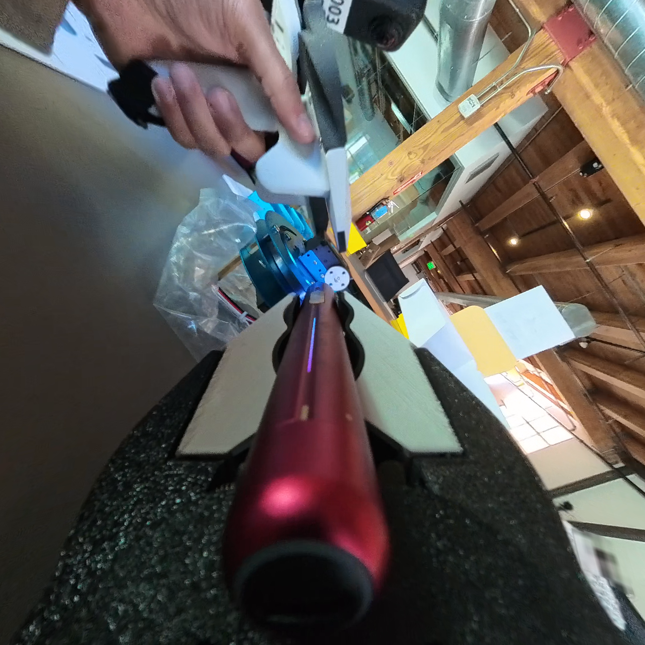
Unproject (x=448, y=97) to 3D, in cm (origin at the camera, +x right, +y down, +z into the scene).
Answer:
(152.7, -272.6, 327.5)

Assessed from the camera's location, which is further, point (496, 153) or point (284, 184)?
point (496, 153)

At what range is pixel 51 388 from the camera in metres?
0.103

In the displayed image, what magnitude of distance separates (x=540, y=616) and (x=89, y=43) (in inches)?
19.10

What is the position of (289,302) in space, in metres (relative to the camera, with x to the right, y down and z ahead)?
(-0.015, -0.009, 0.122)

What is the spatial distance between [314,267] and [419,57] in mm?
4985

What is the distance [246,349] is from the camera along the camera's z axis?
0.094m

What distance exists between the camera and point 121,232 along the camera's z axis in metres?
0.175

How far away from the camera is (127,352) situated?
5.32 inches

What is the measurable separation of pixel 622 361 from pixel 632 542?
333.9 cm

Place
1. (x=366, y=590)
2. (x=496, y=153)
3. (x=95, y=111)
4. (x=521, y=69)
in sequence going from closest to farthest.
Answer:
(x=366, y=590)
(x=95, y=111)
(x=521, y=69)
(x=496, y=153)

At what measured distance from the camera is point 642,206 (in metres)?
2.146

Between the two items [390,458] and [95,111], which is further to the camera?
[95,111]

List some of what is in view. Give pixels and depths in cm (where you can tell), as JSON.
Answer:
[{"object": "white round horn", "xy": [337, 279]}, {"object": "blue bracket", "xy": [311, 262], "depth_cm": 20.5}, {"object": "red electric screwdriver", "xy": [307, 436], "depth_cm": 5.1}]

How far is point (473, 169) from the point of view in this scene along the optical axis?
3780mm

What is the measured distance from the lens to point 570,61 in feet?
6.616

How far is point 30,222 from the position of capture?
0.426 ft

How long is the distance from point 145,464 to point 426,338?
0.535m
